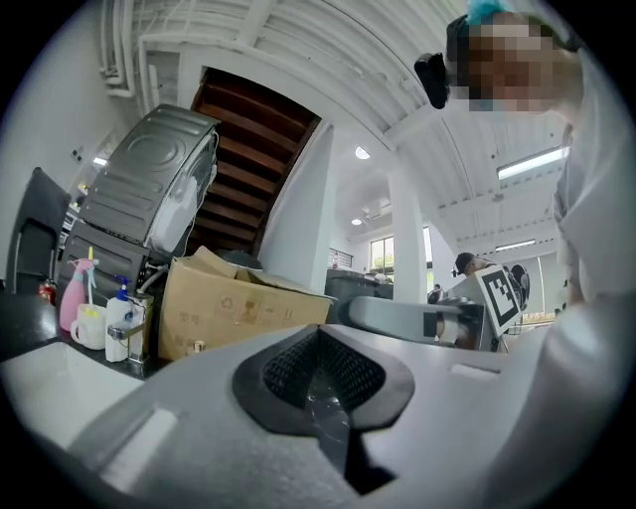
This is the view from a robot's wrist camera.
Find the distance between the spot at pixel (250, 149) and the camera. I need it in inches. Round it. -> Maybe 56 in.
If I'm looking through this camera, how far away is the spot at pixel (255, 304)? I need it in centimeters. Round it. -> It's 40 cm away.
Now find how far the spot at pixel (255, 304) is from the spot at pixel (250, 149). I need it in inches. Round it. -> Approximately 69 in.
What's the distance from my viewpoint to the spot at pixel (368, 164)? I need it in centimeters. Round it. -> 203 cm, roughly.
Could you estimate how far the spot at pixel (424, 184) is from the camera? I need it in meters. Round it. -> Somewhere near 1.97 m.
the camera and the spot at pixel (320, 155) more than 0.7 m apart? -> yes
